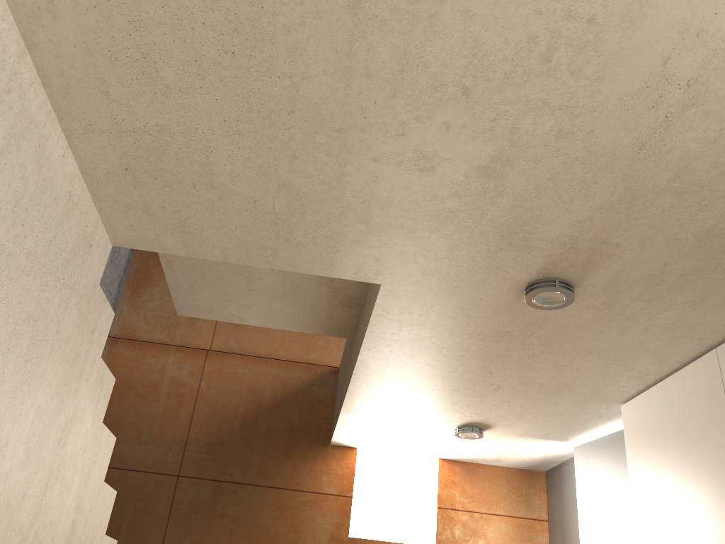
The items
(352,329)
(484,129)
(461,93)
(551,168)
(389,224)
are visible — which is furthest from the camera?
(352,329)

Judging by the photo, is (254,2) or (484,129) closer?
(254,2)

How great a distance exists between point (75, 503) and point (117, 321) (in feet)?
9.06

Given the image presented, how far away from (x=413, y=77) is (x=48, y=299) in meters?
1.22

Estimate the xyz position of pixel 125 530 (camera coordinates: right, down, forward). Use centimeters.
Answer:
(-155, 169, 411)

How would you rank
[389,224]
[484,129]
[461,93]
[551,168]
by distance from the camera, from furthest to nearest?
[389,224], [551,168], [484,129], [461,93]

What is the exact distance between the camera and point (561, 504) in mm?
4266

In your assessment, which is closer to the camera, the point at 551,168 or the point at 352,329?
the point at 551,168

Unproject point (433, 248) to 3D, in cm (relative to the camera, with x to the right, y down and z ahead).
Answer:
(24, -8, 211)

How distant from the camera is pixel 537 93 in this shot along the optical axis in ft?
4.84

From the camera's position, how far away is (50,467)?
6.64 ft

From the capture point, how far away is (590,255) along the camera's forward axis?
205 cm

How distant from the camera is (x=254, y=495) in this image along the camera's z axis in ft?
14.1

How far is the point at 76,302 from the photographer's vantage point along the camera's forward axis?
2042mm

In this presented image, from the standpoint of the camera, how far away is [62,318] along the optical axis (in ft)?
6.39

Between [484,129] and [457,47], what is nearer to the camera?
[457,47]

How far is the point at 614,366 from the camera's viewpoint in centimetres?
282

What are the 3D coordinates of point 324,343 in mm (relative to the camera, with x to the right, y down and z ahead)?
(-302, 574, 5013)

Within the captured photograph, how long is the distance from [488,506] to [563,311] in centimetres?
255

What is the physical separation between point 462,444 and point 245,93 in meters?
3.23

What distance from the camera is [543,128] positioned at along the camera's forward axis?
157 cm

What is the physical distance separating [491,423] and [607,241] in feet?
6.60

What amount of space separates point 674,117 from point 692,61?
0.17 metres
